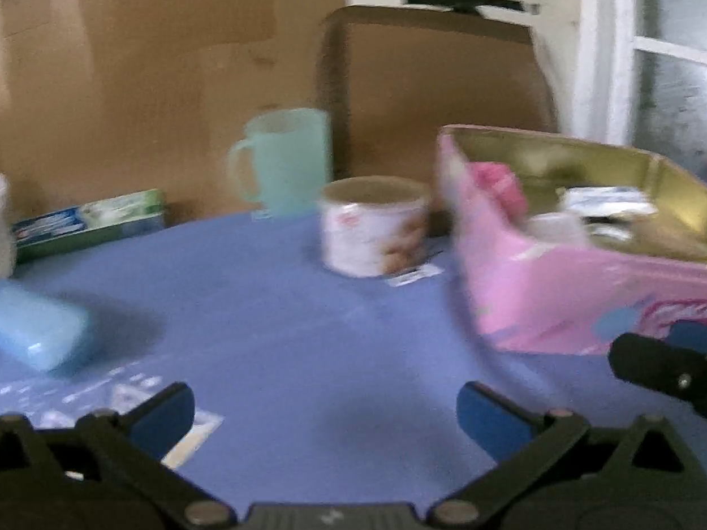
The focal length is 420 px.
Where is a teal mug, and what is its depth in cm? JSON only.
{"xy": [287, 143], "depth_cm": 38.9}
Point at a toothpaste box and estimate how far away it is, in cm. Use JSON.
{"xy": [133, 214], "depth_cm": 39.8}
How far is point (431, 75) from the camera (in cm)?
46.3
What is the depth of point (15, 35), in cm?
30.8
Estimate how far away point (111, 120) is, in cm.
40.5
